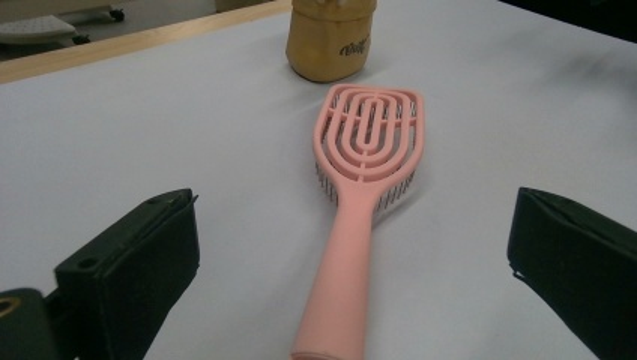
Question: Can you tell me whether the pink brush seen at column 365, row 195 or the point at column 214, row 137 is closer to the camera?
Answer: pink brush seen at column 365, row 195

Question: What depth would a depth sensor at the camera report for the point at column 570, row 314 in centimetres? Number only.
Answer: 7.1

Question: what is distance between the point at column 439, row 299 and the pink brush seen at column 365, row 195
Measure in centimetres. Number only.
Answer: 6.8

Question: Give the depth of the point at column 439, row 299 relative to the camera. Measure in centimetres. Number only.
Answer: 17.4

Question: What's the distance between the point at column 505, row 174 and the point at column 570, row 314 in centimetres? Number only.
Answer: 19.9

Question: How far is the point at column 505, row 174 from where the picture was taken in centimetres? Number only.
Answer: 24.7

